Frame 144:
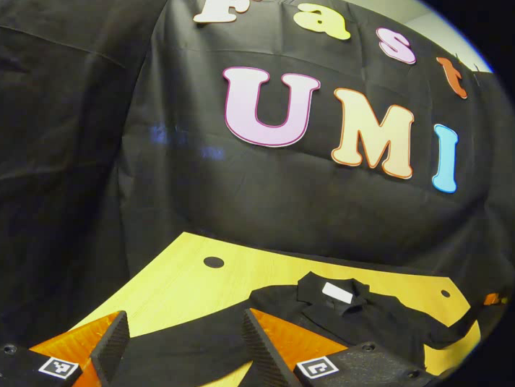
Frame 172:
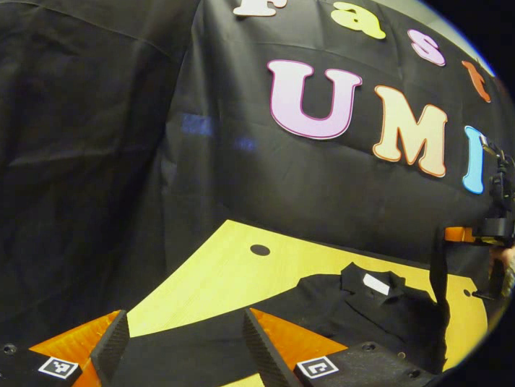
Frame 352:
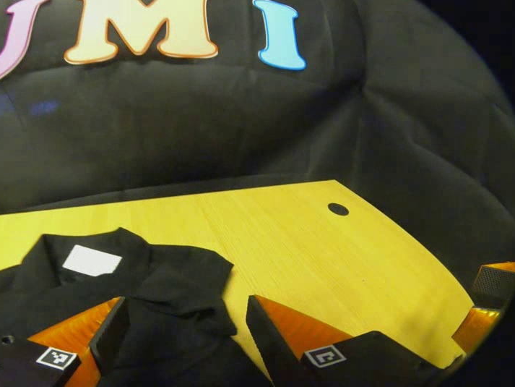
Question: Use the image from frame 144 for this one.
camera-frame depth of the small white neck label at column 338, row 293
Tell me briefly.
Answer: Estimated at 48.5 cm.

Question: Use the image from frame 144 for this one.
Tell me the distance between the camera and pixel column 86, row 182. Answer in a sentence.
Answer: I'd say 53.8 cm.

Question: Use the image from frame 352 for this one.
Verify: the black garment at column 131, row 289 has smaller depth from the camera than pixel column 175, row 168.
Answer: Yep.

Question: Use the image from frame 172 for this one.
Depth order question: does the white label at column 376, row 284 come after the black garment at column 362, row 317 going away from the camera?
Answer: Yep.

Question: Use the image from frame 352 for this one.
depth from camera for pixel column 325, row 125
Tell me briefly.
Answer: 68.7 cm, roughly.

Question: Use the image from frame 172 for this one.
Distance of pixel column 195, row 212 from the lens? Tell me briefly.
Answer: Looks like 84.2 cm.

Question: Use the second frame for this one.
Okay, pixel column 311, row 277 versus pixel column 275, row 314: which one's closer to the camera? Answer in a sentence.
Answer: The nearer one is pixel column 275, row 314.

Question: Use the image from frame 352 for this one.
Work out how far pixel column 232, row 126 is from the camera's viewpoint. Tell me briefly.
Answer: 54.4 cm.

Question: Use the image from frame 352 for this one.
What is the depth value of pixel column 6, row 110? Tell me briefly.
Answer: Around 22.4 cm.

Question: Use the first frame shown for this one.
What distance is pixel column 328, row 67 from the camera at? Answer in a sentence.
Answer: Its depth is about 66.7 cm.

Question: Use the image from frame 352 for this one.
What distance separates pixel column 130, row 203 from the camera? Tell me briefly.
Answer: About 38.5 cm from the camera.

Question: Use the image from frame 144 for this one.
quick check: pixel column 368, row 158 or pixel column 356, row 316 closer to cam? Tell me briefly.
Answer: Looks like pixel column 356, row 316.

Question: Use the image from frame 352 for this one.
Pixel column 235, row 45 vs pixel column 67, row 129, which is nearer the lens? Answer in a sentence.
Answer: Pretty sure it's pixel column 67, row 129.

